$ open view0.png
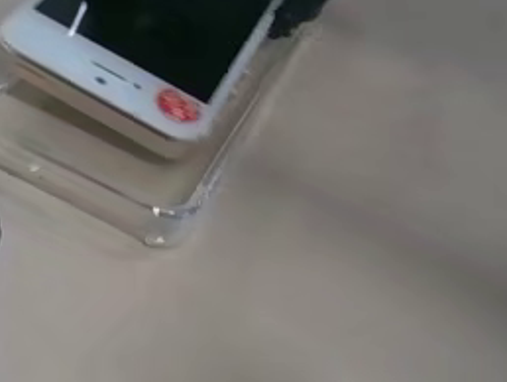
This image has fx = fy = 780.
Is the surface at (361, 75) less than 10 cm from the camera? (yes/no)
No.
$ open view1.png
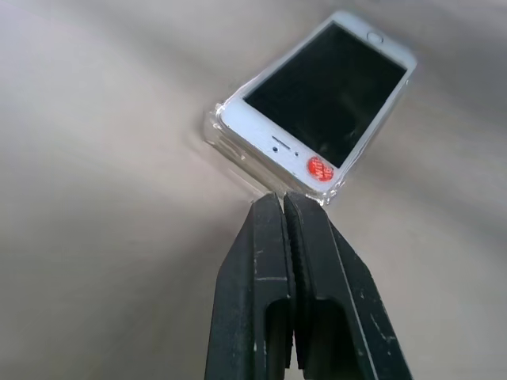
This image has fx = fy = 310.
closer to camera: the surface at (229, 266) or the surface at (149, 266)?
surface at (229, 266)
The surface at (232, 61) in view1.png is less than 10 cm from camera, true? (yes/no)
No.
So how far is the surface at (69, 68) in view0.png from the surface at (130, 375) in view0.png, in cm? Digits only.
7.8
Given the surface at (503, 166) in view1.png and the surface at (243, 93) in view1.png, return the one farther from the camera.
surface at (503, 166) in view1.png
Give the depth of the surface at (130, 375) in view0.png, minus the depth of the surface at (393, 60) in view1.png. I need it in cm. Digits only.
-2.5
